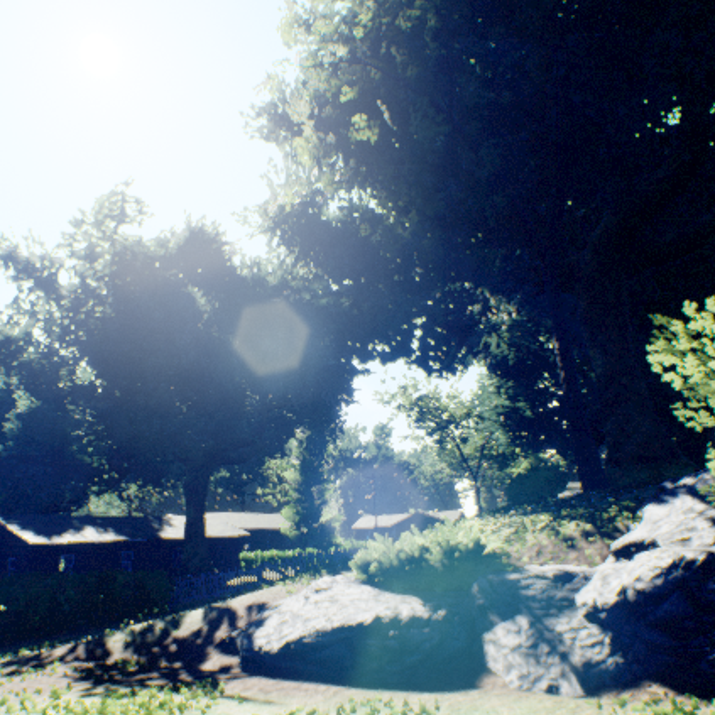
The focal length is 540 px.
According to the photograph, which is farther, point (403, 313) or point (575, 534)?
point (403, 313)

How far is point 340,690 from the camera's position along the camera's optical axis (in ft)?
23.8

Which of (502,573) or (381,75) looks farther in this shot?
(381,75)

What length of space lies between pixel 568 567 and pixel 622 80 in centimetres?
1849

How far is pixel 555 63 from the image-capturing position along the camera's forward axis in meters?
19.5

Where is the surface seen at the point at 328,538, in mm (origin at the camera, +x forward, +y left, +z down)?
(71484, 4090, 24898)

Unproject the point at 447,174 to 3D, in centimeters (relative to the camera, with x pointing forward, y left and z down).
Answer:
(2231, -337, -696)

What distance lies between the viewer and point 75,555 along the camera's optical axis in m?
36.9

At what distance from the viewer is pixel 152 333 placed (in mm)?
34695

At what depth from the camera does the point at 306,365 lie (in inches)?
1490

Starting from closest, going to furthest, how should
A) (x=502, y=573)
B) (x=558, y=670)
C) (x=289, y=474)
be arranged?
(x=558, y=670) < (x=502, y=573) < (x=289, y=474)

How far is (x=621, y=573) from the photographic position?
8.18 m

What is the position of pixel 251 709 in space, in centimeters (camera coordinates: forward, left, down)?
(654, 140, 461)

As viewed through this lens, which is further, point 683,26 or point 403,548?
point 683,26

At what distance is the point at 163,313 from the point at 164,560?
69.9 feet

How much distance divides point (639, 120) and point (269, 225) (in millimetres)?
20953

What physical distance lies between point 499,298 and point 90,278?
30.0 metres

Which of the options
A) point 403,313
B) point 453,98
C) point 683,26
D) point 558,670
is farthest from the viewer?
point 403,313

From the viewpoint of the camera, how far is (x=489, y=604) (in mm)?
8308

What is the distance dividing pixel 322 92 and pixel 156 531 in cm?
3584

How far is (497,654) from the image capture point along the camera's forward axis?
7643mm

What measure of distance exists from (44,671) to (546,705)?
27.9 feet

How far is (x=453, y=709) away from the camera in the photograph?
636 centimetres
